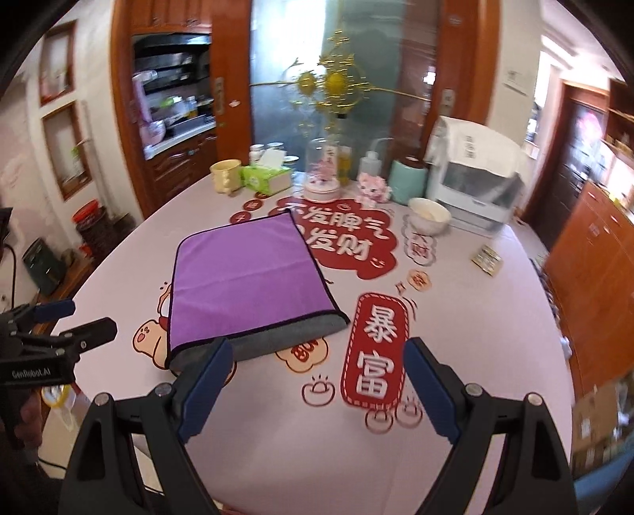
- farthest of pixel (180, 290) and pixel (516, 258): pixel (516, 258)
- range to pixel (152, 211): 48.9 in
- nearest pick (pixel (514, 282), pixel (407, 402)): pixel (407, 402)
